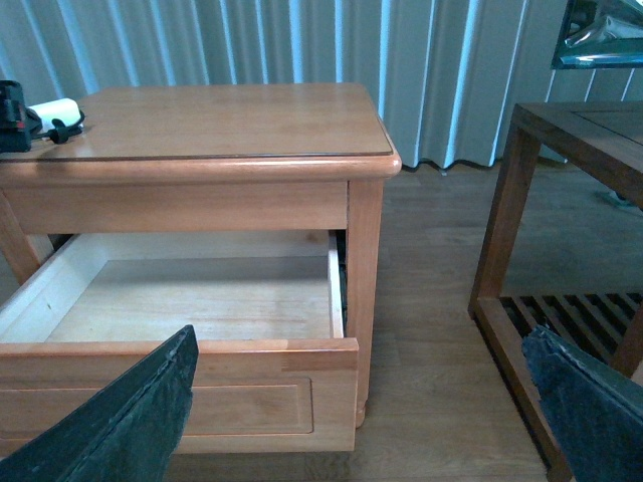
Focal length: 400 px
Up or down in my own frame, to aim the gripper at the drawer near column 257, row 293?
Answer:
down
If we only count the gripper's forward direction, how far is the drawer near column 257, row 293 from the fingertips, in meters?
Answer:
0.351
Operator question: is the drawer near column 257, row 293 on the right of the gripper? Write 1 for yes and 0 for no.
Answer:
0
